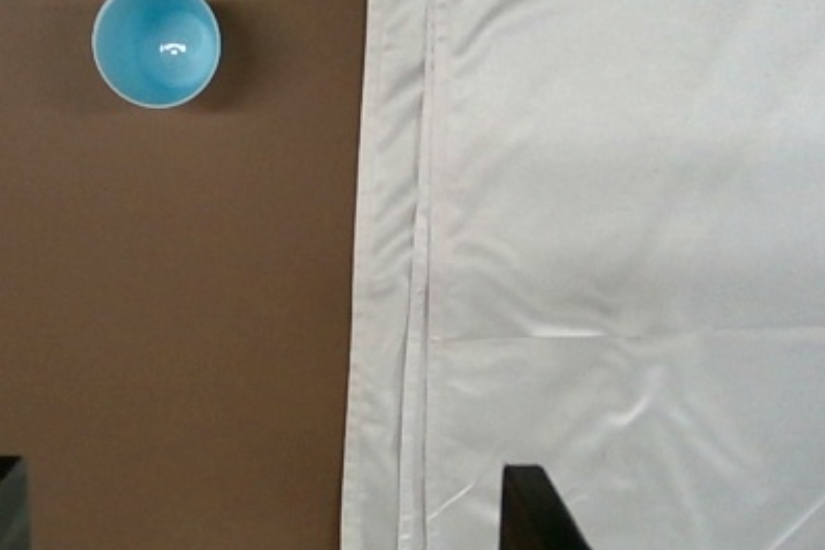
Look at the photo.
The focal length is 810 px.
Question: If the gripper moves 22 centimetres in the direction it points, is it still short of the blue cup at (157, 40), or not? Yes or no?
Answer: yes

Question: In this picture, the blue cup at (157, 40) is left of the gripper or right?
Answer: left

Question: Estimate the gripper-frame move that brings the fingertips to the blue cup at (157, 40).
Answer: left 10.0 centimetres, up 13.4 centimetres, forward 40.2 centimetres

